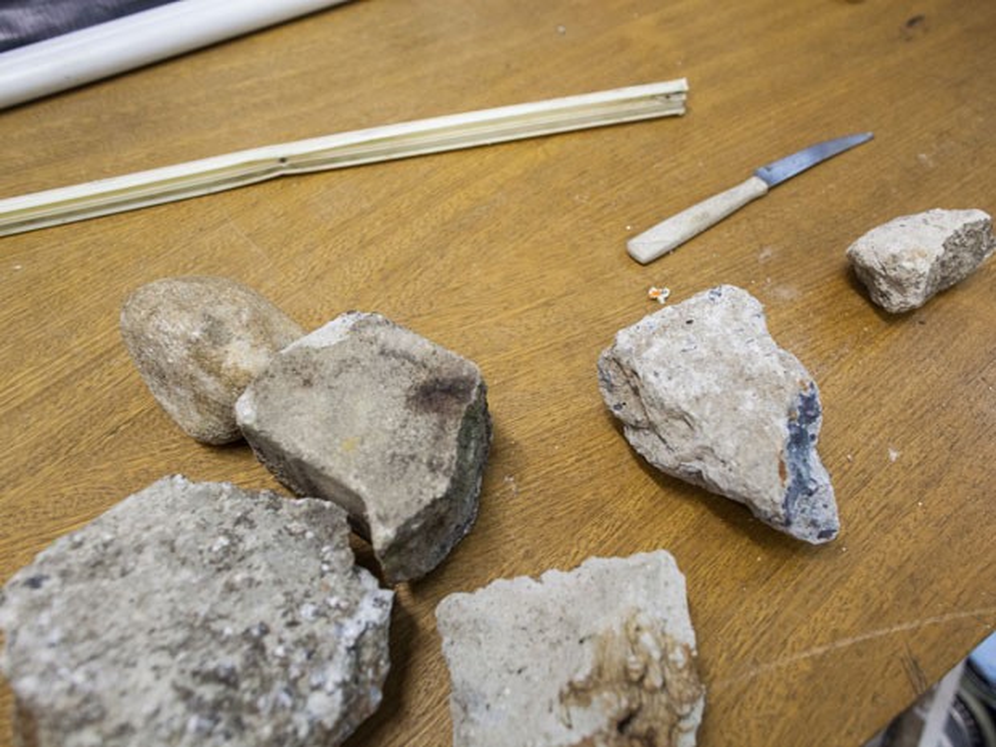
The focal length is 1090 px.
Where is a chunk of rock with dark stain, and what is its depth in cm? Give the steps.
Position in the image: (378, 434)
Edges: (288, 347), (468, 530)
Apparent span = √((468 − 288)² + (530 − 347)²) = 257 px
True span ≈ 13.7 cm
Depth = focal length × true span / apparent span = 1090 × 13.7 / 257 = 58.1 cm
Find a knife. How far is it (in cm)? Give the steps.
Position in the image: (733, 200)
Edges: (630, 254), (868, 132)
Apparent span = √((868 − 630)² + (254 − 132)²) = 267 px
True span ≈ 18.4 cm
Depth = focal length × true span / apparent span = 1090 × 18.4 / 267 = 75.1 cm
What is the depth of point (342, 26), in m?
0.905
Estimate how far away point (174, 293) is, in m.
0.635
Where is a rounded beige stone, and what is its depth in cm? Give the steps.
Position in the image: (203, 347)
Edges: (169, 278), (240, 437)
Apparent span = √((240 − 169)² + (437 − 278)²) = 174 px
True span ≈ 10.0 cm
Depth = focal length × true span / apparent span = 1090 × 10.0 / 174 = 62.6 cm
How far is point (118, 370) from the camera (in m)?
0.698
